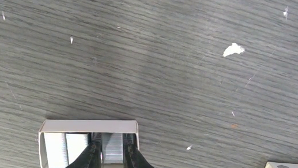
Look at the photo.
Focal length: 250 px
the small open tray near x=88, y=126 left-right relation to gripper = left
